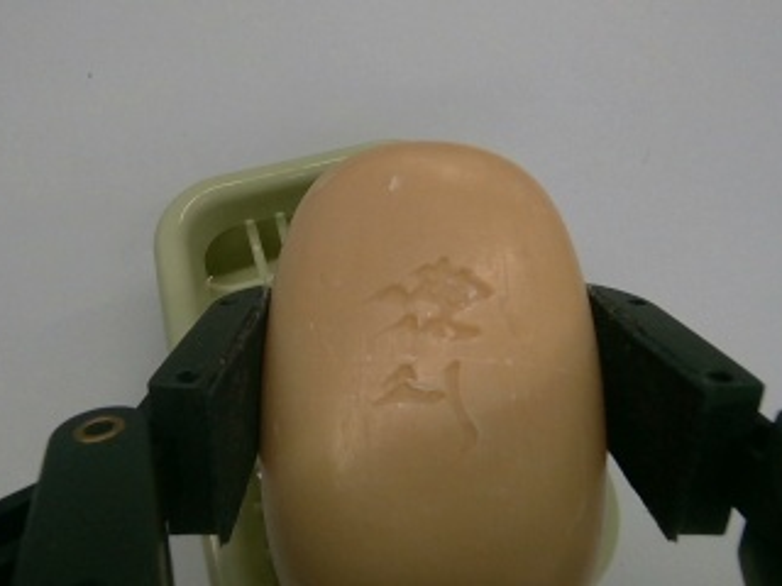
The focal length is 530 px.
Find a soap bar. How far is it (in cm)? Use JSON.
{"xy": [436, 443], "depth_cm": 6.9}
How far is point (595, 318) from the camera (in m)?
0.088
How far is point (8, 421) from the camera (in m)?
0.144
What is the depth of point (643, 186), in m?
0.188
